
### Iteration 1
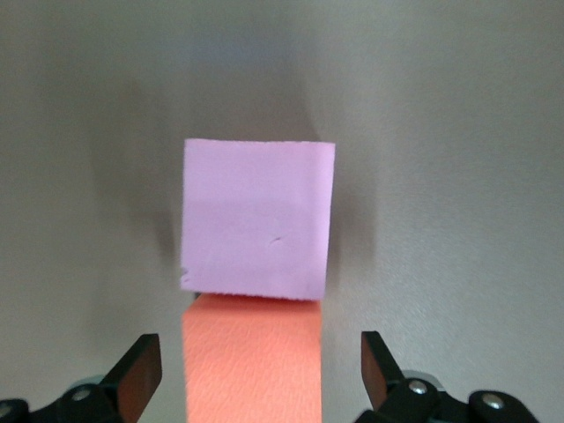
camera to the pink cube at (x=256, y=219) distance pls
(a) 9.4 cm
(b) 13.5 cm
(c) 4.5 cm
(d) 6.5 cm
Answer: b
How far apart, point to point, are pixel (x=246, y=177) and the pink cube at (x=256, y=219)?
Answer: 1.7 cm
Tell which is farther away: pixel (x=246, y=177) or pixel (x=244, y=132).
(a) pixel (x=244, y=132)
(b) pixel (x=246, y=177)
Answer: a

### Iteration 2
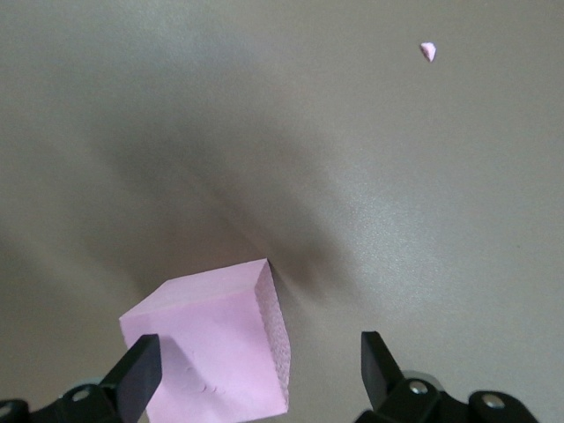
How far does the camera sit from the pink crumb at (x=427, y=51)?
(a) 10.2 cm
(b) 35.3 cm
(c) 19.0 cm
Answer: c
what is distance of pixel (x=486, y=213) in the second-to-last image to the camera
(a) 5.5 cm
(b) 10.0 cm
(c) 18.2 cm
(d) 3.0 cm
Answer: c

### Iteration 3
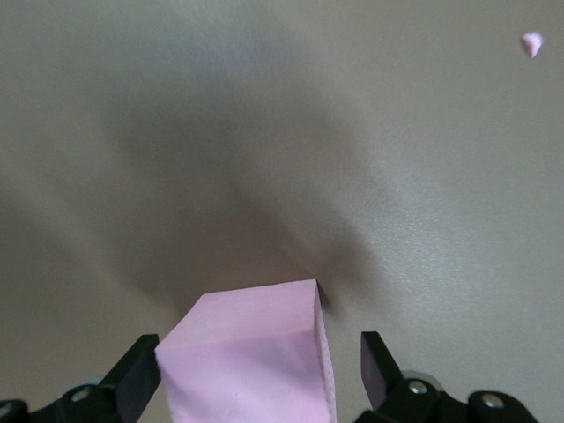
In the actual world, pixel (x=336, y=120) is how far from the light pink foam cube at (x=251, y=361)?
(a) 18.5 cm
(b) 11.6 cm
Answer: b

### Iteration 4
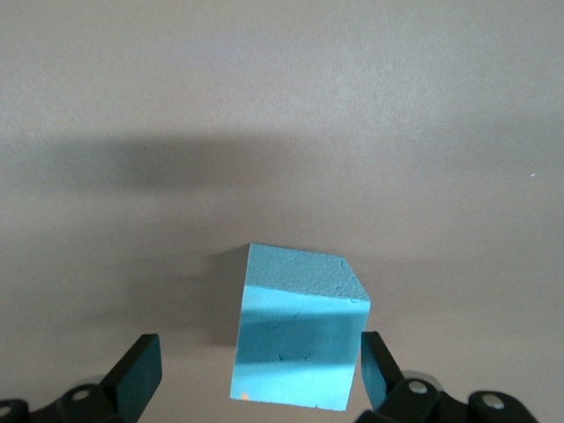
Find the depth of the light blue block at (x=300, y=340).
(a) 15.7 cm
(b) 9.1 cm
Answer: a
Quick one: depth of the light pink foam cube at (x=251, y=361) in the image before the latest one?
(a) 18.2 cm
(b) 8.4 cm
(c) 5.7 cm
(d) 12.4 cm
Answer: d
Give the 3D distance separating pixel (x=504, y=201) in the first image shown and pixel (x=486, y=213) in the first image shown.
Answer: 1.1 cm
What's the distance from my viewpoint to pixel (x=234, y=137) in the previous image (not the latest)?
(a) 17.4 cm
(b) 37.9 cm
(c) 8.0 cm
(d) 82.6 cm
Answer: a
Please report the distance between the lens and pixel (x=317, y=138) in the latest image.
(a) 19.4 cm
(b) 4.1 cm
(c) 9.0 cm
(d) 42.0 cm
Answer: a
